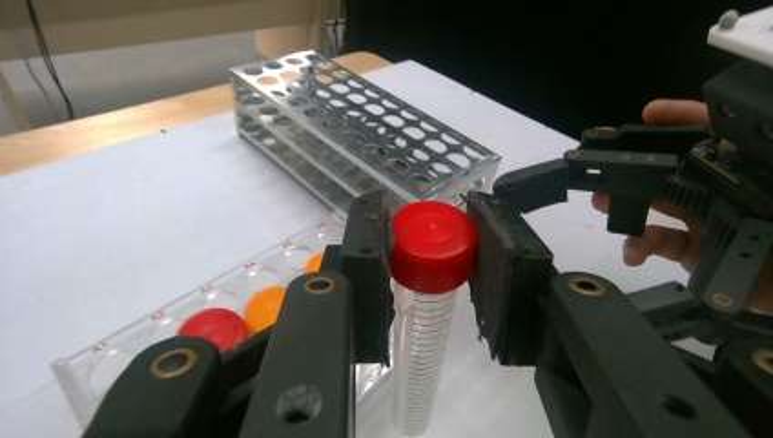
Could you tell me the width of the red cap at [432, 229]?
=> 2.0 cm
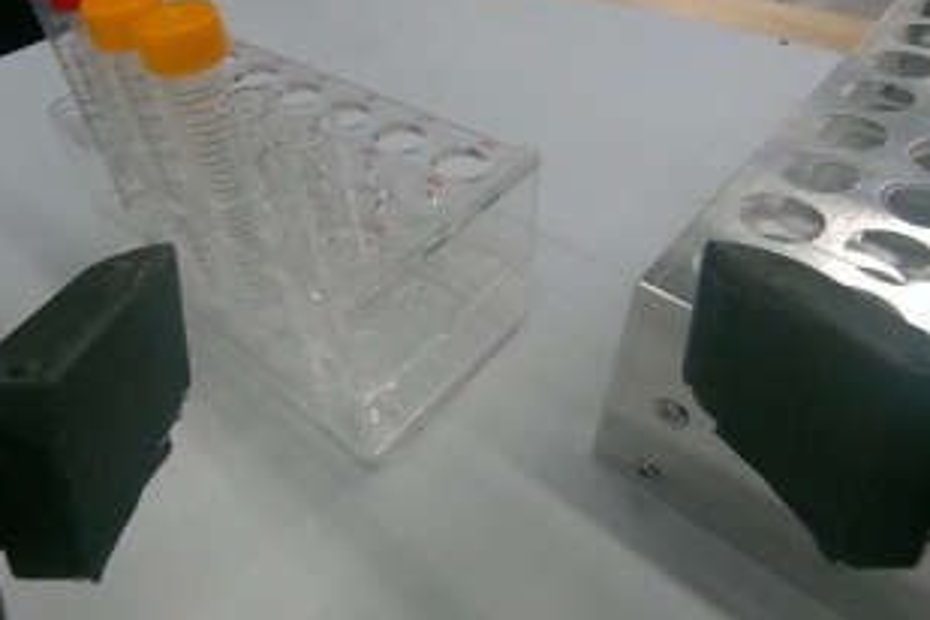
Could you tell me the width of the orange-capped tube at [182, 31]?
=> 1.9 cm
